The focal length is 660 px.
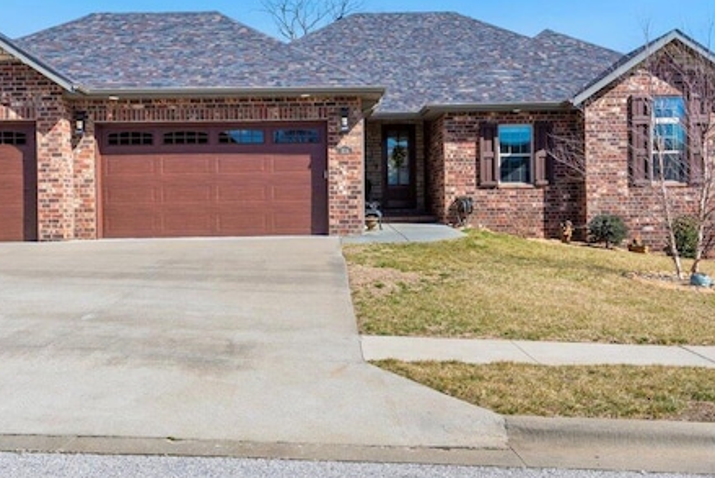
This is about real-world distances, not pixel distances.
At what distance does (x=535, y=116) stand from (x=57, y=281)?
11.9 meters

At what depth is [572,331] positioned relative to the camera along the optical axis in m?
6.96

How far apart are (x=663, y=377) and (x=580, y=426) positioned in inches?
56.7

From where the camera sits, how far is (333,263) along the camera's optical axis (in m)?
10.6

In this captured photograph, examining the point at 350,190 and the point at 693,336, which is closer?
the point at 693,336

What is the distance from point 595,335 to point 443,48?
15.0 m

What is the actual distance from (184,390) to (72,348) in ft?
5.23

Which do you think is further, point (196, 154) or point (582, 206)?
point (582, 206)

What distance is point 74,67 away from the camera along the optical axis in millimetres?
14120

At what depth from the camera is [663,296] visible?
9.24 m

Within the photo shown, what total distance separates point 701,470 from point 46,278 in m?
8.25

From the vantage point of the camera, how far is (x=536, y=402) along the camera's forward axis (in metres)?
4.78

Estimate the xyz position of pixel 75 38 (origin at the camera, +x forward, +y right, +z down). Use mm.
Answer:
(16120, -7160, -5089)

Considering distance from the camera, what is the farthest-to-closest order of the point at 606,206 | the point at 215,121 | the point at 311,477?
the point at 606,206 > the point at 215,121 > the point at 311,477

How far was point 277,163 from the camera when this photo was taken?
1399cm

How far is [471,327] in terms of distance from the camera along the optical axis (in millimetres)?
7011

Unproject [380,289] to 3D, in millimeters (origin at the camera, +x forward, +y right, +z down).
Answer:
(8733, 291, 657)

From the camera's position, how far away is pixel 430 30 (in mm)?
21459

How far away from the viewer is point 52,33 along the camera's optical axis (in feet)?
54.1

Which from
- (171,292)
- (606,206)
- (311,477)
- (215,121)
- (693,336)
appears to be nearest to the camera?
(311,477)

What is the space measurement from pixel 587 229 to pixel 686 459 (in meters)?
12.4

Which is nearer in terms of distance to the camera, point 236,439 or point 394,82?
point 236,439

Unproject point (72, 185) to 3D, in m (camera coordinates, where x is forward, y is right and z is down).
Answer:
(13.50, -6.01, -1.13)
